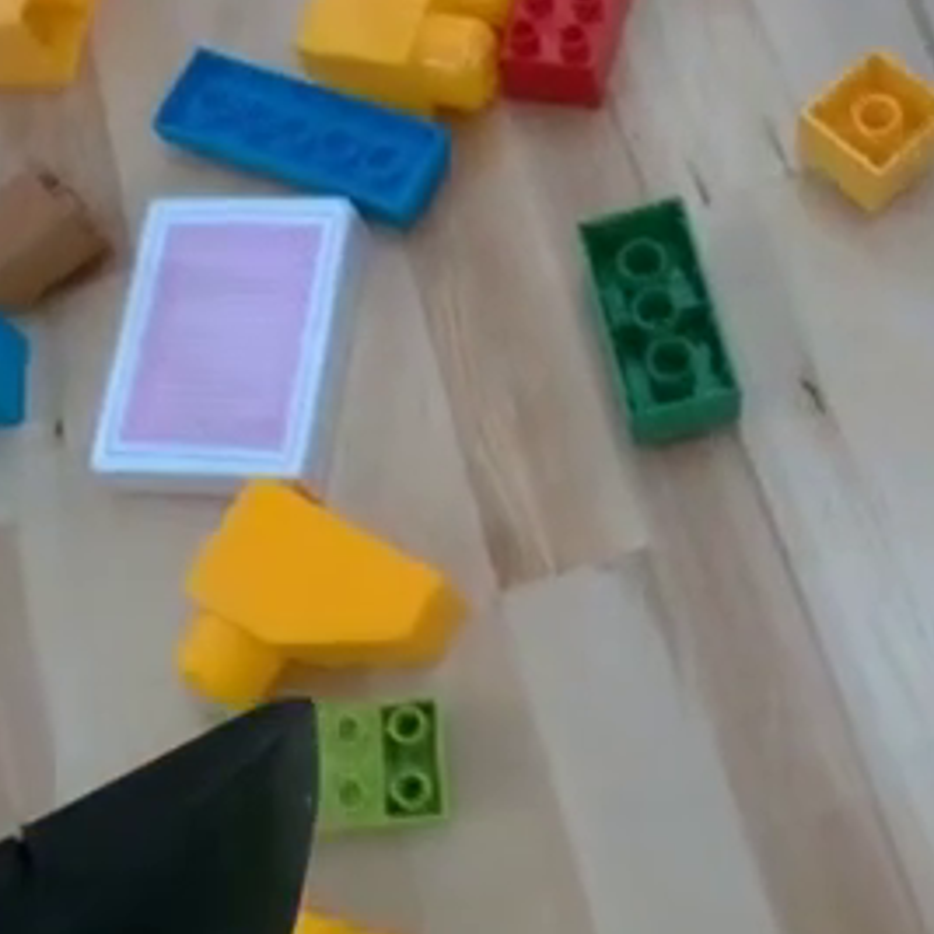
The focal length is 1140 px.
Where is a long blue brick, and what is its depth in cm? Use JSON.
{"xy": [257, 117], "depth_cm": 37.1}
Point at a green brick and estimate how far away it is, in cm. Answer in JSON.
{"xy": [676, 386], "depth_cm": 31.2}
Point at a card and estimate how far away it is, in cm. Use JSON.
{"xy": [225, 379], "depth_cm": 33.3}
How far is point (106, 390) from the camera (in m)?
0.338
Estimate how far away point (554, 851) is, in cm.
30.0
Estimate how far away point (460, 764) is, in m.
0.310
